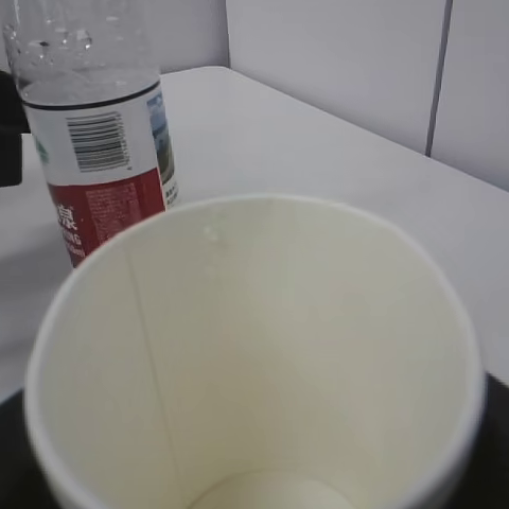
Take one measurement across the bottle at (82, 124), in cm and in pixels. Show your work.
Actual size ≈ 6.0 cm
Opposite edges: (32, 134), (164, 109)
Size in the image = √((164 - 32)² + (134 - 109)²) = 134 px
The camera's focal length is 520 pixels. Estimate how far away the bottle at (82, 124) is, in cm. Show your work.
Distance from the camera = focal length × actual size / size in the image = 520 × 6.0 / 134 = 23.3 cm
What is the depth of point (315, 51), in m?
0.579
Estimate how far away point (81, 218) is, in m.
0.257
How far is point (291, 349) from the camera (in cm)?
13.1
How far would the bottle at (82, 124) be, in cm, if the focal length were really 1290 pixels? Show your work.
Distance from the camera = focal length × actual size / size in the image = 1290 × 6.0 / 134 = 57.8 cm
